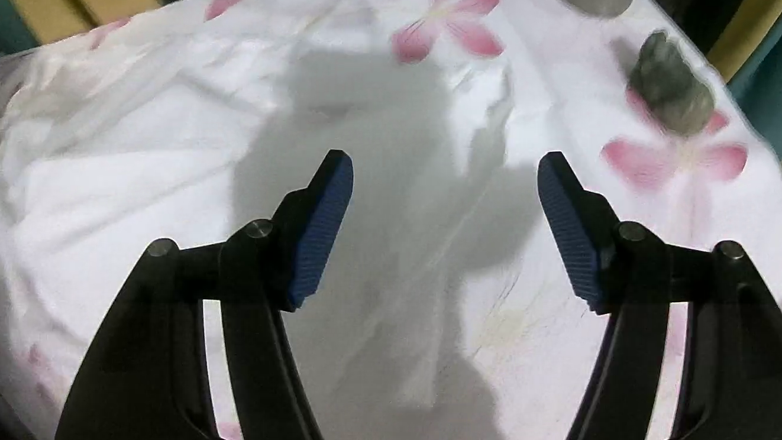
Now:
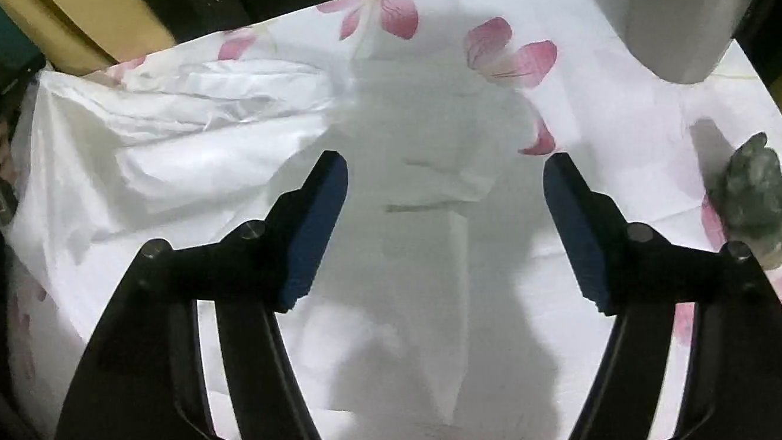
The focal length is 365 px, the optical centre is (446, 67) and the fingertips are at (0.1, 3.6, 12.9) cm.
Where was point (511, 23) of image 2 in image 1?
out of view
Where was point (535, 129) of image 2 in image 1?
[486, 43]
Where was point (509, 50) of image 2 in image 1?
out of view
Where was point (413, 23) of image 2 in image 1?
out of view
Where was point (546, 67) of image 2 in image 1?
[492, 5]
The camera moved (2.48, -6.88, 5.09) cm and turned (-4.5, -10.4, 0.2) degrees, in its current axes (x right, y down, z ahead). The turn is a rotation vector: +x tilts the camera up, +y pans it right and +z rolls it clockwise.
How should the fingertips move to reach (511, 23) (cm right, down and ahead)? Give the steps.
Match in image 1: out of view, so can't triangulate
Estimated depth ~ 23.6 cm
Right of the camera = (x - centre x) * depth / focal length = (511 - 446) * 23.6 / 365 = 4.2 cm
Down from the camera = (y - centre y) * depth / focal length = (23 - 67) * 23.6 / 365 = -2.8 cm
From the fingertips = (right, down, depth) - fingertips = (4.2, -2.8, 23.6) - (0.1, 3.6, 12.9) = (4.1, -6.4, 10.7) cm
Between the fingers? no
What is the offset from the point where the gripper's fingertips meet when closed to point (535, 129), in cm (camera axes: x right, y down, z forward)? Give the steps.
Match in image 1: (486, 43)
Lens distortion: small
Corrected for the turn = (486, 43) rotated by (4.5, 10.4, -0.2) degrees = (556, 12)
Shift in y = 12 - 129 = -117 px
Pixels from centre = 12 - 67 = -55 px
Depth = (focal length * move down - pixels from centre * move ahead) / shift = (365 * (-6.88) - (-55) * 5.09) / (-117) = (-2511.2 - (-279.95)) / (-117) = -2231.25 / (-117) = 19.1 cm
Right of the camera ~ 4.8 cm
Down from the camera ~ 3.3 cm
From the fingertips = (right, down, depth) - fingertips = (4.8, 3.3, 19.1) - (0.1, 3.6, 12.9) = (4.7, -0.3, 6.2) cm
Between the fingers? no
